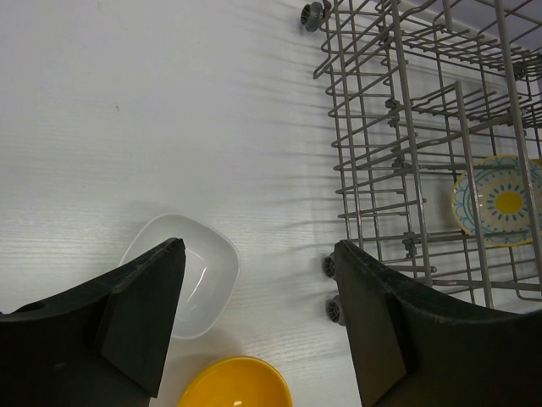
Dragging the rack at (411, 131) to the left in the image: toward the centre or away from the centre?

toward the centre

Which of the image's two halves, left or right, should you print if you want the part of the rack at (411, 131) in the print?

right

